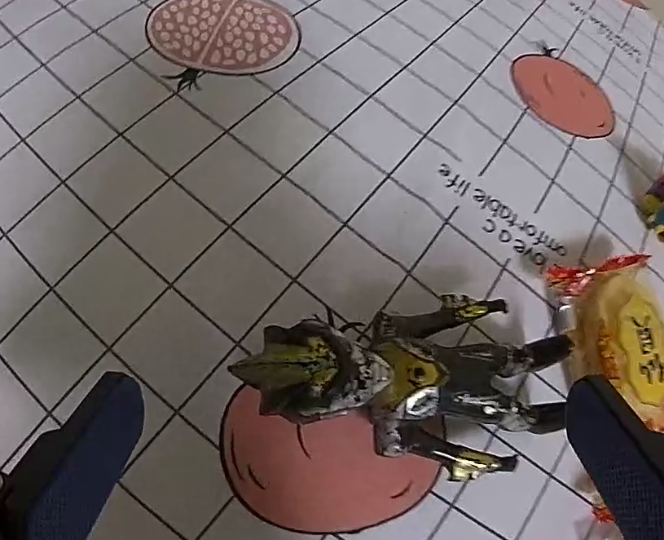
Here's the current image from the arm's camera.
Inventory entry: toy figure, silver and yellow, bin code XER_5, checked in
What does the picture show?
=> A silver, black and yellow toy figure lies between two dark gripper fingers on a white grid-patterned cloth printed with fruit, with a wrapped snack to the right.
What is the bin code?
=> XER_5
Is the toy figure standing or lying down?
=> Lying down
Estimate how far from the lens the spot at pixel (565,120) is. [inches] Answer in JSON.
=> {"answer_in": 9.2}
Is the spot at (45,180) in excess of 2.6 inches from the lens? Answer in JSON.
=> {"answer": true}
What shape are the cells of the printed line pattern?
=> Square
